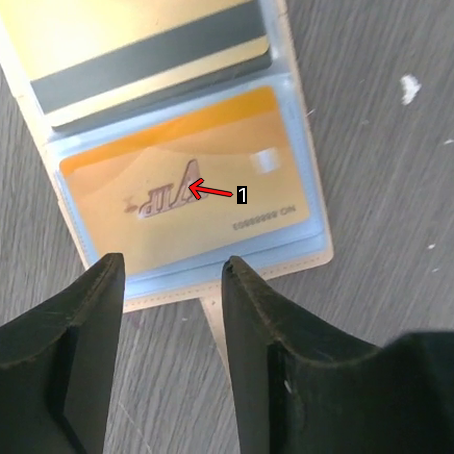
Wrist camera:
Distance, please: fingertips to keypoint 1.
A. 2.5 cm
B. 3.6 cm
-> B
